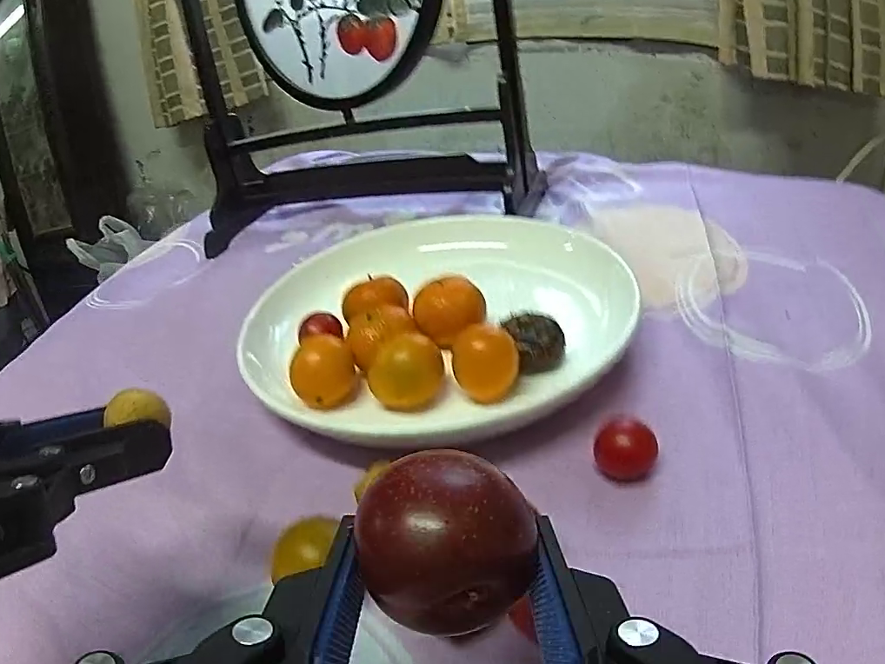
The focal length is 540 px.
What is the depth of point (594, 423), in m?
0.27
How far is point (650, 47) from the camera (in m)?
0.81
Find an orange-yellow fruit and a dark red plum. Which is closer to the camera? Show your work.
Orange-yellow fruit: pixel (303, 545), depth ≈ 20.2 cm
Dark red plum: pixel (445, 541), depth ≈ 9.5 cm
Comparison: 9.5 < 20.2
Closer to the camera: dark red plum
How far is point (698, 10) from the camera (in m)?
0.74
